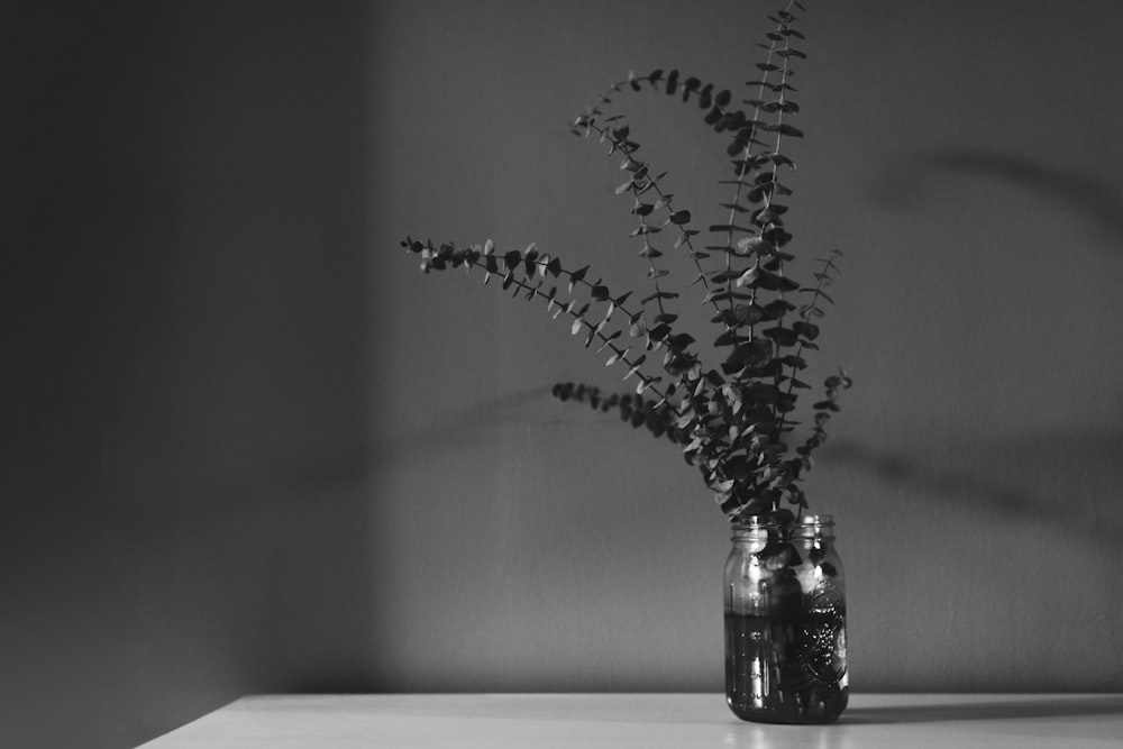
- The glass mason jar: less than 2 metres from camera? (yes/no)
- yes
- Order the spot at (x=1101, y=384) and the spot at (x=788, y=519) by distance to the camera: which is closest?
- The spot at (x=788, y=519).
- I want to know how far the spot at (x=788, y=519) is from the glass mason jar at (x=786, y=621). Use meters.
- Close to 0.07 metres.
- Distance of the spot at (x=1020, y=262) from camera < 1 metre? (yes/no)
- no
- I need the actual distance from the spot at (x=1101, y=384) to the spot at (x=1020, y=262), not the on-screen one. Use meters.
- It's about 0.11 metres.
